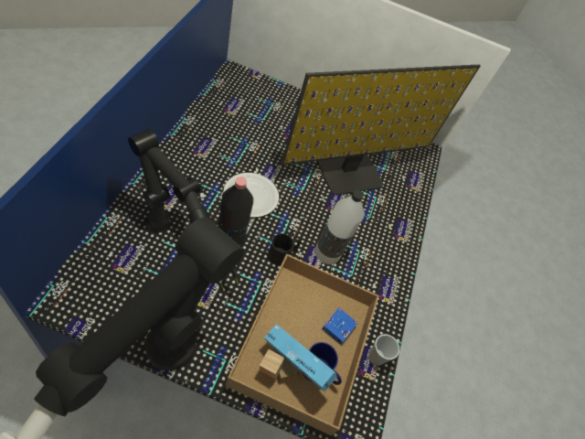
Check: the box at 301,358 nearer than 90 centimeters to camera? Reply YES or NO.
Answer: NO
how far the bottle at 340,229 from the box at 301,358
A rough figure will do.
Answer: 38 centimeters
Tell me the distance between the mug at 282,245 and the block at 271,364. A rough figure will do.
Answer: 40 centimeters
Tell me the distance between the camera and the surface at 143,312. A rough figure will do.
Answer: 95 centimeters
How far is the surface at 200,368 away from the surface at 189,152? A rough figure will do.
Answer: 76 centimeters
depth of the bottle at 340,229
A rough figure will do.
Answer: 132 centimeters
Is the mug at 282,245 nearer the camera than the block at 271,364, or is it the reverse?
Answer: The block
